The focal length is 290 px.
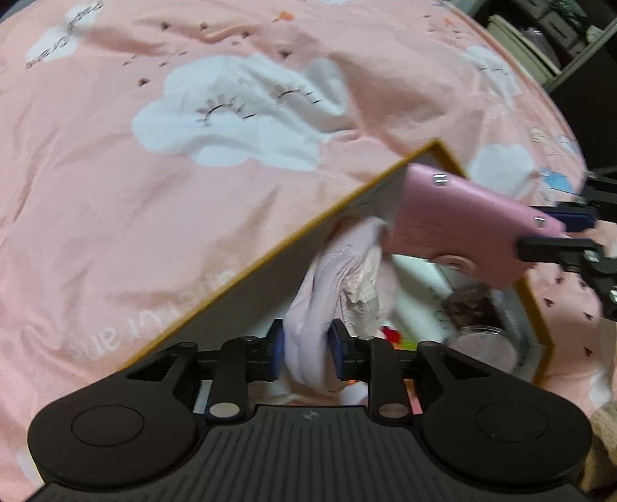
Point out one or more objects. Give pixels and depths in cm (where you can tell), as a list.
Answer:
- round clear jar (481, 343)
- case (462, 224): 14.1 cm
- pale pink cloth pouch (339, 278): 15.2 cm

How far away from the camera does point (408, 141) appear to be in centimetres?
29.9

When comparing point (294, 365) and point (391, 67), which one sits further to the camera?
point (391, 67)

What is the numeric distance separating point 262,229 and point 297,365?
0.407 ft

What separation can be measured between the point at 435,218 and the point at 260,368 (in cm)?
11.6

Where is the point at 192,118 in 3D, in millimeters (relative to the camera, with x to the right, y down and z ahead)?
(-109, -130, 230)

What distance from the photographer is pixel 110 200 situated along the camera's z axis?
7.49 inches

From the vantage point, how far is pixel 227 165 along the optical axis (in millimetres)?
239

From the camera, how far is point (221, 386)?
0.070 metres

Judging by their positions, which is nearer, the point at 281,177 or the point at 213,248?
the point at 213,248

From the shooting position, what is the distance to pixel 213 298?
0.341 feet

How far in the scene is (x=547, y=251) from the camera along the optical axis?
0.117 meters

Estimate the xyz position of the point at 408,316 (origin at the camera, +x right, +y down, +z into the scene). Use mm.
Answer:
(88, 51, 240)

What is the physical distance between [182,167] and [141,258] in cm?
8.4

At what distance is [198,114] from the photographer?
0.234 metres

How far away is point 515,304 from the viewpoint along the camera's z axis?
198 millimetres

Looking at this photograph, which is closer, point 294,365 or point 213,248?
point 294,365

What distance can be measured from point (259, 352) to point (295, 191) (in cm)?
17.9
